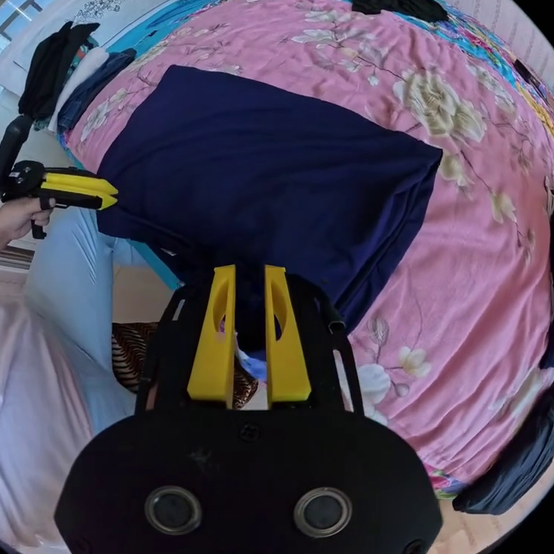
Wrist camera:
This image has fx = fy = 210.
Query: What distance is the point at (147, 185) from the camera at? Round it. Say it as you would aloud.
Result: twenty-five centimetres
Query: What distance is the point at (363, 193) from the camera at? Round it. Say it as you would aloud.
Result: nineteen centimetres
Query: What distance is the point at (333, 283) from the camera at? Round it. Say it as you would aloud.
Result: nineteen centimetres
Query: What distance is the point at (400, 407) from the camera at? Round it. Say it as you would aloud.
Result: nineteen centimetres
